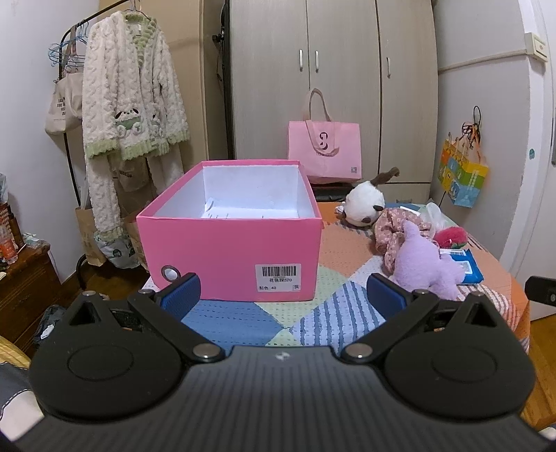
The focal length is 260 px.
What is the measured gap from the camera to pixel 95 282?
1.224m

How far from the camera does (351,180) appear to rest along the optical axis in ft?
3.586

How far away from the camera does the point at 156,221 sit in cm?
25.3

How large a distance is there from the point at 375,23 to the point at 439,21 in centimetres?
42.6

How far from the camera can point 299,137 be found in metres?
1.072

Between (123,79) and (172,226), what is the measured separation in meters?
0.864

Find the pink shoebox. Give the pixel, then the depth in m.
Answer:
(229, 240), 0.260 m

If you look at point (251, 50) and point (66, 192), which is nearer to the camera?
point (251, 50)

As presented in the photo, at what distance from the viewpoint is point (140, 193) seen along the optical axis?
4.315 feet

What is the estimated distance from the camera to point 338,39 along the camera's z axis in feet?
3.185

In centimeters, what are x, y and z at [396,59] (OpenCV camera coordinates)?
(56.2, -75.4, 100.3)

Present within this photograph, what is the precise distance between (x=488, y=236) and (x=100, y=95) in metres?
1.531

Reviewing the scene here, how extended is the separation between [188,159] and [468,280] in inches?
51.57

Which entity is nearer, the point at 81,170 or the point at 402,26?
the point at 402,26

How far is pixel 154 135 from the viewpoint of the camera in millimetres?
971

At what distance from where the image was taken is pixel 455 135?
3.028 ft

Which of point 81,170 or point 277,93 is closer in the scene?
point 277,93

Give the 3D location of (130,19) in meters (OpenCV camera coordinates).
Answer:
(-0.614, -0.799, 0.694)
